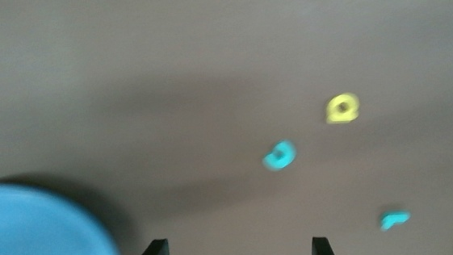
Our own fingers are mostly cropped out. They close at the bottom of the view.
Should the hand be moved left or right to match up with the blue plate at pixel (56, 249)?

left

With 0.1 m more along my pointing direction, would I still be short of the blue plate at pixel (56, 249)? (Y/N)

Y

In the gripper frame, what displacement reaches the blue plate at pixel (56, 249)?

left 0.194 m, then down 0.068 m, then forward 0.140 m

